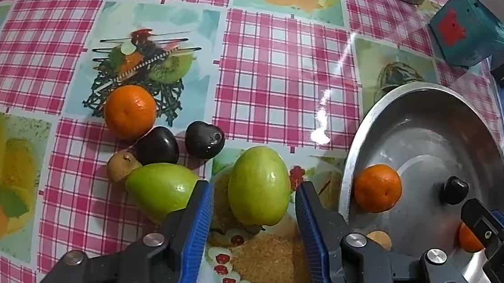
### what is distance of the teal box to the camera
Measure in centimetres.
In camera coordinates, the teal box has a depth of 22.8 cm.

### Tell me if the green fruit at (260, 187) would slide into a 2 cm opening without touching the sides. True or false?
false

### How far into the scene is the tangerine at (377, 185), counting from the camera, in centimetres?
The estimated depth of the tangerine at (377, 185) from the camera is 17.0 cm.

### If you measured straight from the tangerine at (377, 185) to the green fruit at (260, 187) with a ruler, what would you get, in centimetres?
As the crow flies, the tangerine at (377, 185) to the green fruit at (260, 187) is 8.3 cm.

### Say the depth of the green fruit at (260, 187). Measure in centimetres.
The green fruit at (260, 187) has a depth from the camera of 15.3 cm.

